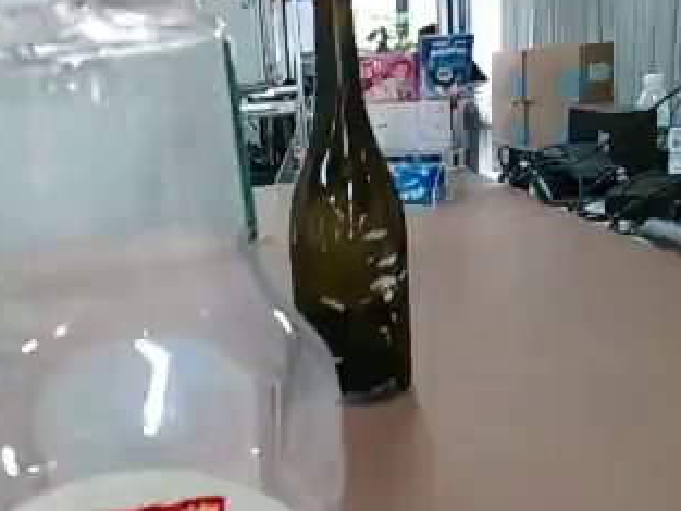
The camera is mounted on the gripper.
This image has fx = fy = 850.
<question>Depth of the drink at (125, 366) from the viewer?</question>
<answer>Approx. 0.100 metres.</answer>
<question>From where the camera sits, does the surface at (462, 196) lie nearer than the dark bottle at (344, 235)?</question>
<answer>No.</answer>
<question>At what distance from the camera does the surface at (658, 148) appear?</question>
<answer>Approx. 1.532 metres.</answer>
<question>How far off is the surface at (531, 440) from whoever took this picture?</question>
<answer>Approx. 0.542 metres.</answer>
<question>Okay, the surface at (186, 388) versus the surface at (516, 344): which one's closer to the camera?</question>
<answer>The surface at (186, 388).</answer>
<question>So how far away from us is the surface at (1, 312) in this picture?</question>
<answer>Approx. 0.101 metres.</answer>
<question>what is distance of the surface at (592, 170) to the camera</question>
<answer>Approx. 1.415 metres.</answer>
